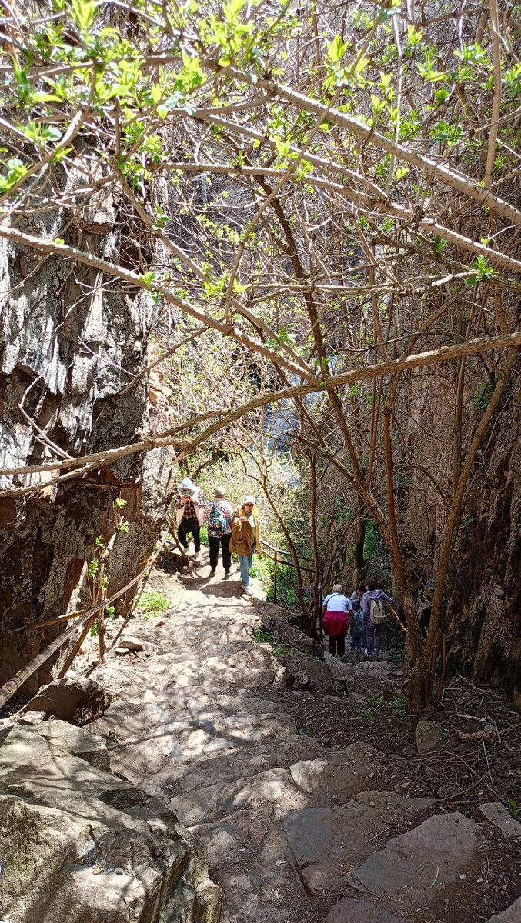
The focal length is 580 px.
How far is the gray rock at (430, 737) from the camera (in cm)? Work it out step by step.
Endpoints: (423, 720), (423, 752)
True size ≈ 24.6 cm
Apparent size = 752 − 720 = 32 px
Depth = focal length × true size ÷ apparent size = 580 × 24.6 ÷ 32 = 445.9 cm
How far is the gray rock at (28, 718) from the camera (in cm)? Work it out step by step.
Endpoints: (17, 717), (44, 718)
True size ≈ 20.7 cm
Apparent size = √((44 − 17)² + (718 − 717)²) = 27 px
Depth = focal length × true size ÷ apparent size = 580 × 20.7 ÷ 27 = 444.7 cm
